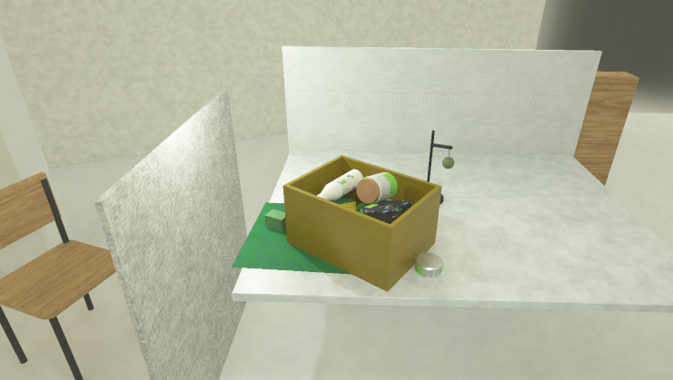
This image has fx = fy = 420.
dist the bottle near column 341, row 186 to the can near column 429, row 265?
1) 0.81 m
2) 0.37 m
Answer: 2)
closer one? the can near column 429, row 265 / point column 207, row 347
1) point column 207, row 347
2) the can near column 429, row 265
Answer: 2)
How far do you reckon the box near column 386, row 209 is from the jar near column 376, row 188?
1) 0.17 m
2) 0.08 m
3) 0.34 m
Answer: 2)
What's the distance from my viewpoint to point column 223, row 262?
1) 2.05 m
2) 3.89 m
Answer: 1)
